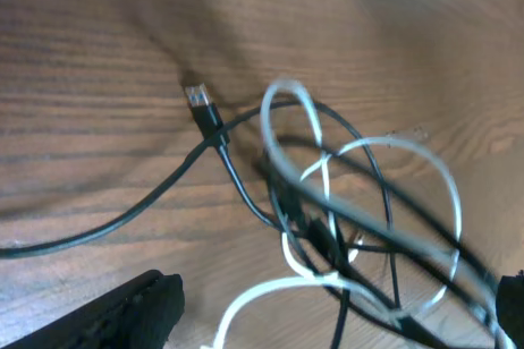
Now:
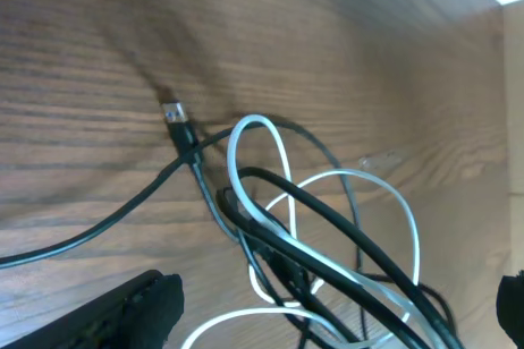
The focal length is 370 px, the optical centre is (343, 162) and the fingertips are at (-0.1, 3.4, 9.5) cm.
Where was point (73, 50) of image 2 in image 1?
[95, 38]
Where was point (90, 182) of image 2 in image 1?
[121, 169]
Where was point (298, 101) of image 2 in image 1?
[321, 79]
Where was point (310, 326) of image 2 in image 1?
[349, 297]
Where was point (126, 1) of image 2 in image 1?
out of view
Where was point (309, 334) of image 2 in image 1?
[348, 305]
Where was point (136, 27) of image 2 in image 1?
[156, 12]
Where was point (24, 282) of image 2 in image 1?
[68, 268]
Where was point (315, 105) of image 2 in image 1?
[338, 83]
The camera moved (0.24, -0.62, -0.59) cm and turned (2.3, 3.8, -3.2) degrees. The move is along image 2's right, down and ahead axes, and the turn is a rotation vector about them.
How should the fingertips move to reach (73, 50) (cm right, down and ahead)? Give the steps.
In image 1: (95, 38)
Lens distortion: small
With the camera's turn undone = (95, 38) rotated by (-2.3, -3.8, 3.2) degrees = (69, 34)
Disparity in y = 34 - 50 = -16 px
Pixels from centre = 34 - 162 = -128 px
Depth = (focal length × move down - pixels from centre × move ahead) / disparity = (370 × (-0.62) - (-128) × (-0.59)) / (-16) = (-229.4 - 75.52) / (-16) = -304.92 / (-16) = 19.1 cm
Right of the camera ≈ -14.2 cm
Down from the camera ≈ -5.8 cm
Offset = (right, down, depth) - fingertips = (-14.2, -5.8, 19.1) - (-0.1, 3.4, 9.5) = (-14.1, -9.2, 9.6) cm
Between the fingers? no
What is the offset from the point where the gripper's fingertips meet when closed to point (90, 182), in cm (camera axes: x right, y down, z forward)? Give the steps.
In image 1: (121, 169)
Lens distortion: small
With the camera's turn undone = (121, 169) rotated by (-2.3, -3.8, 3.2) degrees = (86, 171)
Disparity in y = 171 - 182 = -11 px
Pixels from centre = 171 - 162 = 9 px
Depth = (focal length × move down - pixels from centre × move ahead) / disparity = (370 × (-0.62) - 9 × (-0.59)) / (-11) = (-229.4 - (-5.31)) / (-11) = -224.09 / (-11) = 20.4 cm
Right of the camera ≈ -14.1 cm
Down from the camera ≈ 1.1 cm
Offset = (right, down, depth) - fingertips = (-14.1, 1.1, 20.4) - (-0.1, 3.4, 9.5) = (-14.0, -2.3, 10.9) cm
Between the fingers? no
